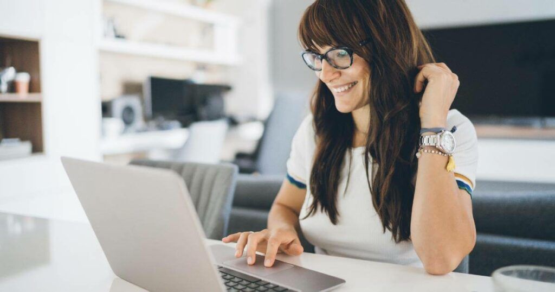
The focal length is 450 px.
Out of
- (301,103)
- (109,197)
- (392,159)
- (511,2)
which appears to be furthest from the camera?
(511,2)

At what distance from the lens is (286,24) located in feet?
17.5

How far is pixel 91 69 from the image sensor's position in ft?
10.1

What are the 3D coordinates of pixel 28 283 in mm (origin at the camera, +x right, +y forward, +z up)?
(-422, 766, -233)

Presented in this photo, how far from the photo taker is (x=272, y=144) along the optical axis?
3.37 meters

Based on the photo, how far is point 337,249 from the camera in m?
1.12

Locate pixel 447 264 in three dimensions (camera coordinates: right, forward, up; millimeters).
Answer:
(317, 839, -219)

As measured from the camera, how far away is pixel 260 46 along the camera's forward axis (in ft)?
16.9

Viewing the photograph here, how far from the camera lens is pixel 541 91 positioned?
431 cm

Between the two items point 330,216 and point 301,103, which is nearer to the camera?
point 330,216

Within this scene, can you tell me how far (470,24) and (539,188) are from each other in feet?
5.66

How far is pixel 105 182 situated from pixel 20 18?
2.43 m

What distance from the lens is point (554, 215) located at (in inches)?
55.3

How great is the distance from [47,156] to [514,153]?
155 inches

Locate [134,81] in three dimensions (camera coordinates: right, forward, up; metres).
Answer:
(-1.33, 4.18, 0.60)

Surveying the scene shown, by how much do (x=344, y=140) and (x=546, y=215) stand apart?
0.73 metres

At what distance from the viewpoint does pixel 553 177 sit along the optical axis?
4051 millimetres

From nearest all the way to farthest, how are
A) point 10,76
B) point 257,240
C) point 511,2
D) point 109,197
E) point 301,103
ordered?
point 109,197 < point 257,240 < point 10,76 < point 301,103 < point 511,2

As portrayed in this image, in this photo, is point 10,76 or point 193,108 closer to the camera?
point 10,76

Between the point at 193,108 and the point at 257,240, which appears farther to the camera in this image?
the point at 193,108

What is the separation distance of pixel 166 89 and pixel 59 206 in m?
1.64

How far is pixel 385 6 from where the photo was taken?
1.06 meters

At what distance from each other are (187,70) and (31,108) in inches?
85.6
